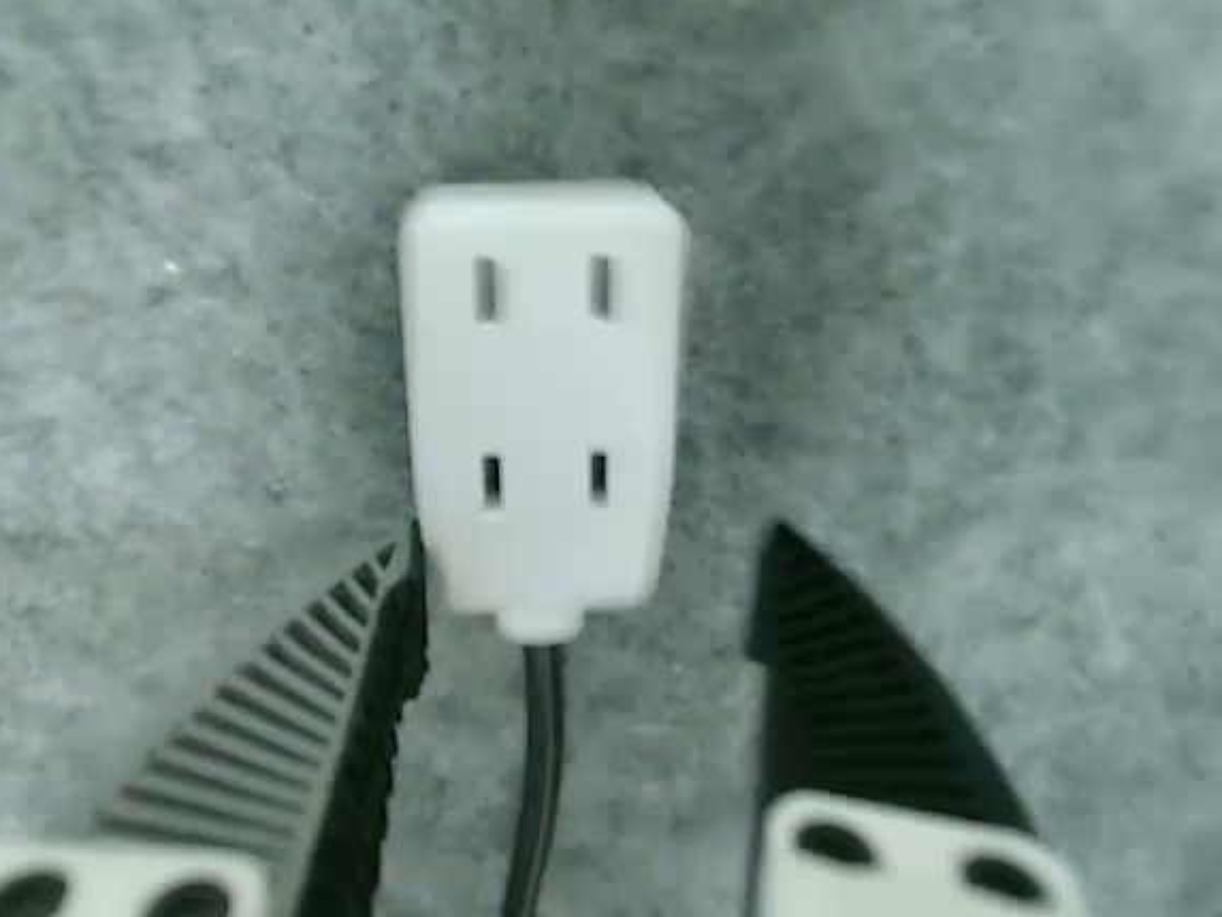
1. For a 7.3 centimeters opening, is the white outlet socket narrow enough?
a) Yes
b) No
a
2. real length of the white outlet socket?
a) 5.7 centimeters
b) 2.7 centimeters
a
